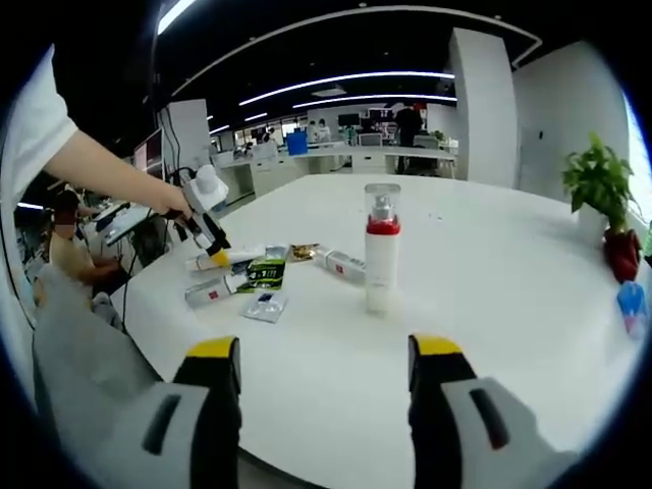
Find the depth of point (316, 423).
150 mm
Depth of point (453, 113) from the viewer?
4340 mm
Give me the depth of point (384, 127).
4270 mm
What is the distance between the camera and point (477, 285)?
281 mm
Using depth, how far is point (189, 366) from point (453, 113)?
6723 mm
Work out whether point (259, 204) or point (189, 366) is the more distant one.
point (259, 204)
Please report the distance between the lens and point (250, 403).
168 mm
